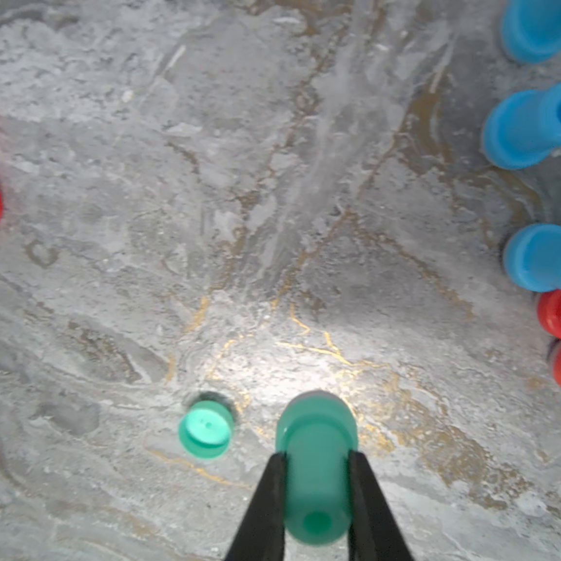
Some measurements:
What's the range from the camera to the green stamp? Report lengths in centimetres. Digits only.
7.9

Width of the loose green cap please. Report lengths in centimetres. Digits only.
2.6

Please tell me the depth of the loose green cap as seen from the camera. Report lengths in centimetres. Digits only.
16.4

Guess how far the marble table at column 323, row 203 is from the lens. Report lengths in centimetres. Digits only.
14.5

